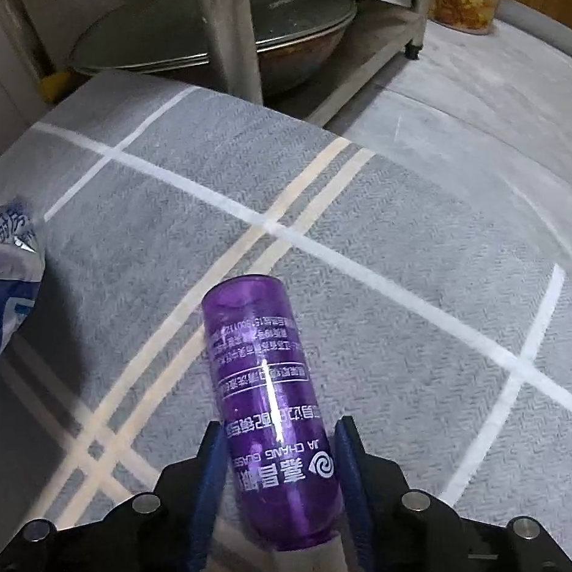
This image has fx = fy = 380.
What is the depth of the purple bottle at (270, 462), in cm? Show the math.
Actual size ~ 3.0 cm
Opposite edges: (233, 472), (330, 448)
Size in pixels = sqrt((330 - 233)**2 + (472 - 448)**2) = 100 px
Distance = focal length * actual size / size in pixels = 380 * 3.0 / 100 = 11.4 cm
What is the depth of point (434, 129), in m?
0.49
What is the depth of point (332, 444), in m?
0.13
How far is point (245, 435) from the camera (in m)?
0.11
